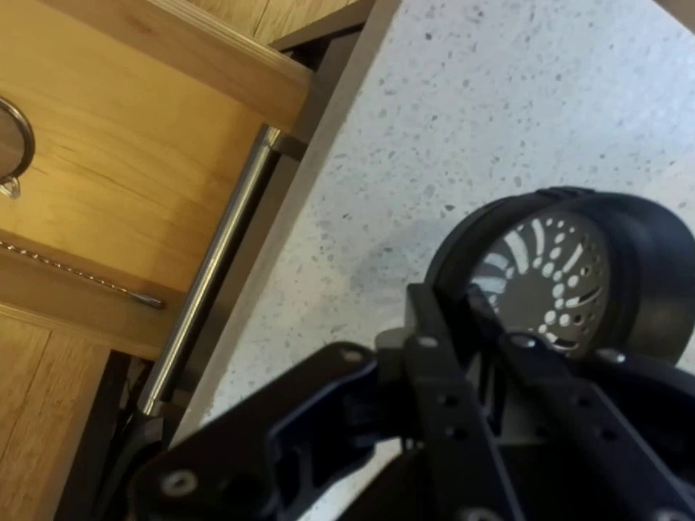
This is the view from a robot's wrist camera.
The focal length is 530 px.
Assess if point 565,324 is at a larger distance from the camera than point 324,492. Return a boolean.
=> True
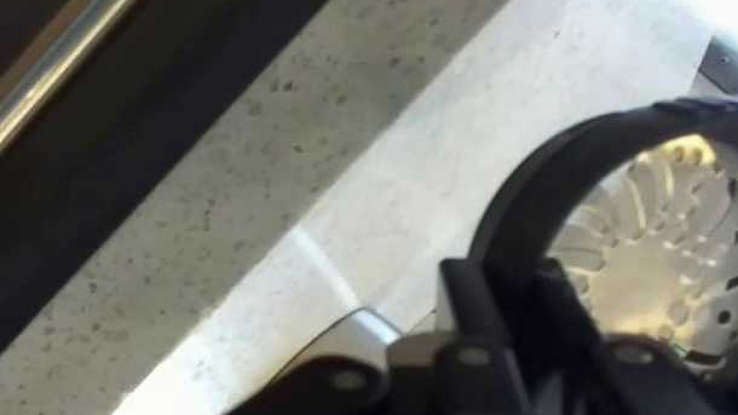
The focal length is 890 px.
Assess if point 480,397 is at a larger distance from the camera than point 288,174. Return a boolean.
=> False
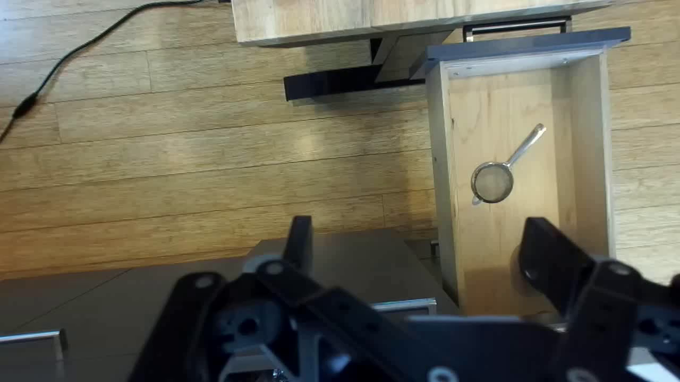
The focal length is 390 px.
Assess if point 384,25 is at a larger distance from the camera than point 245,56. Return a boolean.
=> False
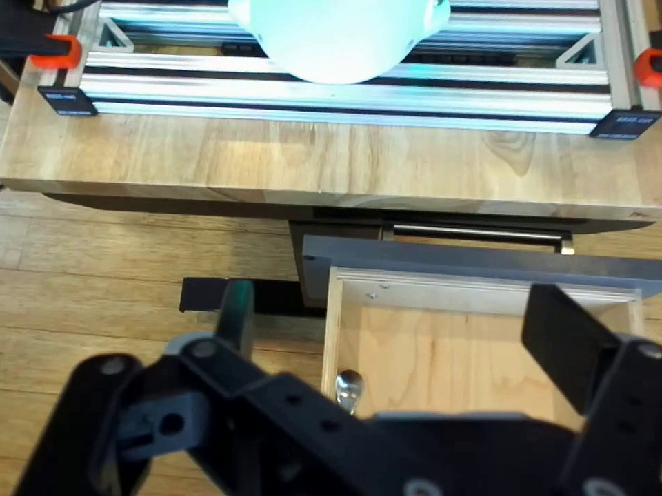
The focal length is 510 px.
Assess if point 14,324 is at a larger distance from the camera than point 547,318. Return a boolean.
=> True
